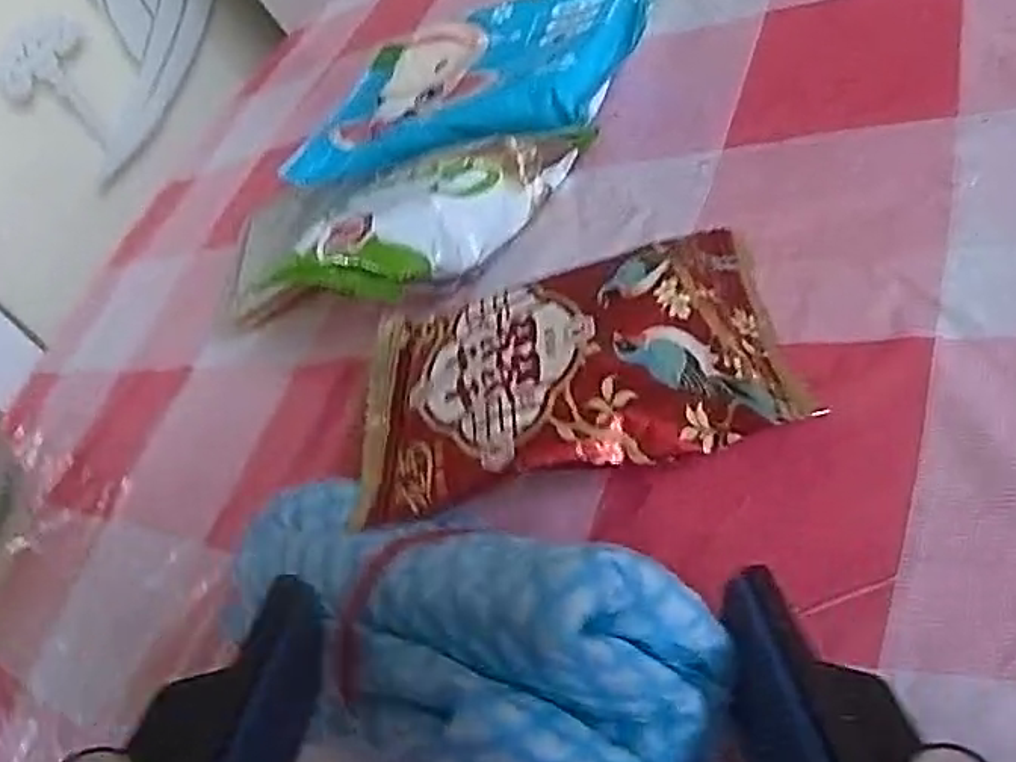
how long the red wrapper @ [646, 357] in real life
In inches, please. Approximately 3.2 in.
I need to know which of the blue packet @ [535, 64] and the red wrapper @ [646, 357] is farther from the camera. The blue packet, it's more distant.
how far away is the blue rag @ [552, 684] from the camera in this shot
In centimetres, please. Around 9.8 cm.
